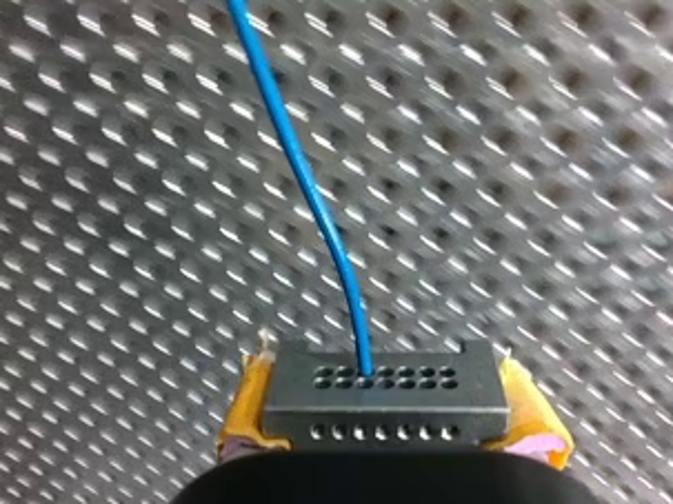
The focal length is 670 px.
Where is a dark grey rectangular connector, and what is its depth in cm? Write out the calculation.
Position in the image: (429, 405)
Opposite edges: (267, 396), (502, 393)
Size in the image = √((502 - 267)² + (396 - 393)²) = 235 px
Physical size ≈ 4.0 cm
Depth = focal length · physical size / size in the image = 670 · 4.0 / 235 = 11.4 cm
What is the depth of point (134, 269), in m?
0.283
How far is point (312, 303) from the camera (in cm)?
28.0
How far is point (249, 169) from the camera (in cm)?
25.2
